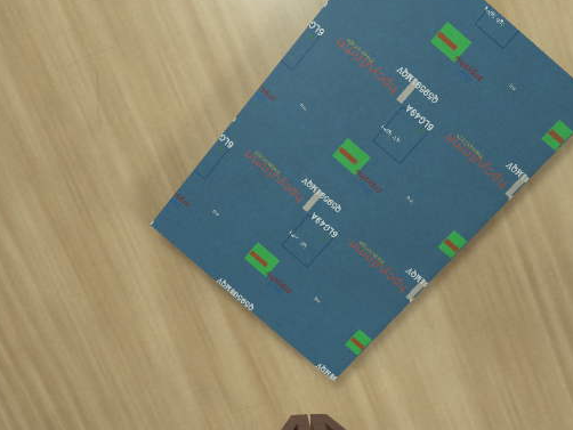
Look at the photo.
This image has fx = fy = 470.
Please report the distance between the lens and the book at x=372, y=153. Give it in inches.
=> About 9.0 inches
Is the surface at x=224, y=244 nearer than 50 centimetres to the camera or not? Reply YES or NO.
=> YES
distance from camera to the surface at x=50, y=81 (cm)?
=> About 25.4 centimetres
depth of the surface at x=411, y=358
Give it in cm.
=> About 25.1 centimetres
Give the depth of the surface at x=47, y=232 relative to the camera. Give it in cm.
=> About 26.4 centimetres
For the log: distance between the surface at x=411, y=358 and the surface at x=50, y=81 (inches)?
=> About 9.6 inches
